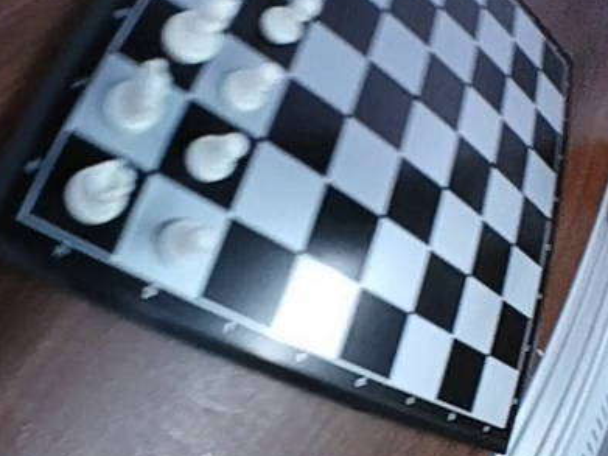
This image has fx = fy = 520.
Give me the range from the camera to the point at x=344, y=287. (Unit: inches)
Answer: 8.1 inches.
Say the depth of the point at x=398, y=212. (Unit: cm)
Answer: 22.6 centimeters.
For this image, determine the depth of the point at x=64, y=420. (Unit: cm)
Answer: 15.7 centimeters.
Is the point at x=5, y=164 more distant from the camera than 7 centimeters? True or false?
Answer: True.
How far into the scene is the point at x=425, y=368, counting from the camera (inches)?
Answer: 8.9 inches.
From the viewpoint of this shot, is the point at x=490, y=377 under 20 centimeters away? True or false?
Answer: False.
